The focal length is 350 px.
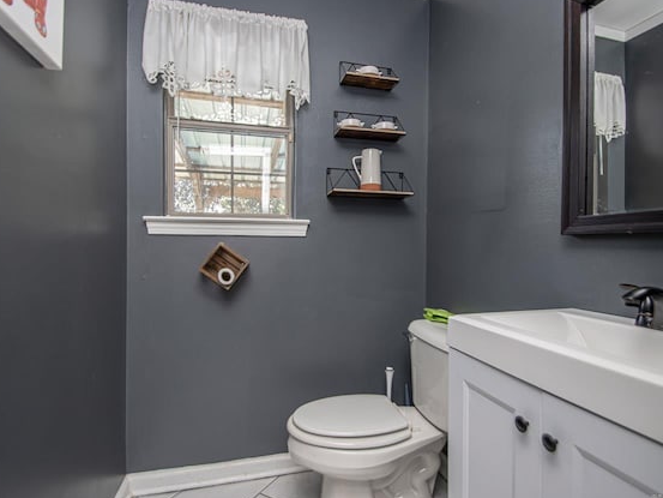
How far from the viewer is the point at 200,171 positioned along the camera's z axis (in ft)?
5.75

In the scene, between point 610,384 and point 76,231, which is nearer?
point 610,384

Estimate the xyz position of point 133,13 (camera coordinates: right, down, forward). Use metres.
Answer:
(-0.92, -1.09, 1.61)

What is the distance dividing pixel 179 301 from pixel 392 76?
1.62 meters

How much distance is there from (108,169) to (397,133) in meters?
1.34

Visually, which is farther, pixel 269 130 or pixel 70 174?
pixel 269 130

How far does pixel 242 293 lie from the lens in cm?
175

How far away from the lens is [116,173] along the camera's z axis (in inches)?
59.0

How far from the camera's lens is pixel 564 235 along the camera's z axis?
3.88ft

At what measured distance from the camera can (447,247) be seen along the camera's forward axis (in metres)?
1.82

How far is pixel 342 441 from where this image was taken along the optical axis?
1.26 meters

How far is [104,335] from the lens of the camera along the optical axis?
1.35m

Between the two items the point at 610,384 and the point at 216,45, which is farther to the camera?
the point at 216,45

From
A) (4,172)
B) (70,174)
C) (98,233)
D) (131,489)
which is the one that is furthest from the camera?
(131,489)

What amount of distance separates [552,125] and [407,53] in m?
1.05

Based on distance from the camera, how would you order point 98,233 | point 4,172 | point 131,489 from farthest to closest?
point 131,489 > point 98,233 > point 4,172

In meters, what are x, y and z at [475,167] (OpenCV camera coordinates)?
(0.66, -0.38, 1.62)

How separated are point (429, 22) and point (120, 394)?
8.15 feet

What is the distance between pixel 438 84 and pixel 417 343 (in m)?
1.37

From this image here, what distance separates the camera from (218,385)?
1.73 metres

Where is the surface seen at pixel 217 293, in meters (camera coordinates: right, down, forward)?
(-0.56, 0.22, 1.72)

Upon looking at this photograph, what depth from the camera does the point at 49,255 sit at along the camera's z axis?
940mm

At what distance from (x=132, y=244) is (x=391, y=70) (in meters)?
1.62
